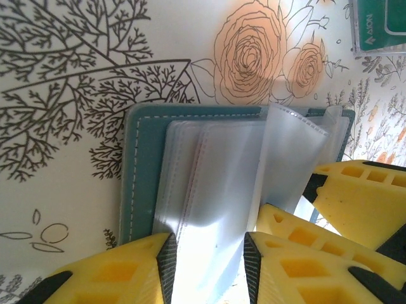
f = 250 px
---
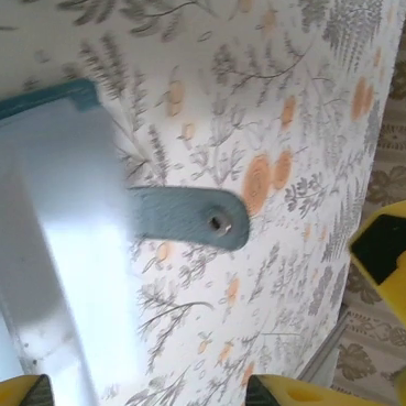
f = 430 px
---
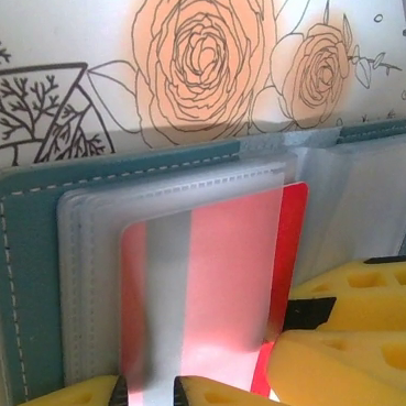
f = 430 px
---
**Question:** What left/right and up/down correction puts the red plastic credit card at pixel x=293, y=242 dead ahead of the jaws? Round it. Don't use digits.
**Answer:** right four centimetres, then up two centimetres

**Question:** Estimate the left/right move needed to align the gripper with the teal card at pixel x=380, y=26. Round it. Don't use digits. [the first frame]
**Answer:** right nine centimetres

